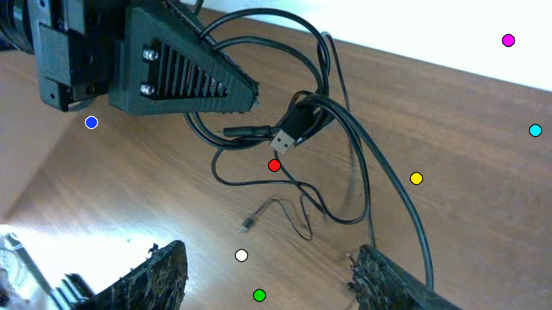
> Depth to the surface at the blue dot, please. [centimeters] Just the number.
80.1
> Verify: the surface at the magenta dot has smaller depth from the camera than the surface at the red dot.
Yep
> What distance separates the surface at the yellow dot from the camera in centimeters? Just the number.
45.5
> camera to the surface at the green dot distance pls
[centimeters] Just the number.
47.6
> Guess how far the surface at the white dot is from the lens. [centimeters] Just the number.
51.2
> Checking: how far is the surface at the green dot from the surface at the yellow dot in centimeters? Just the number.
32.7
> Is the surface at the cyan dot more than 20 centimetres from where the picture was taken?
Yep
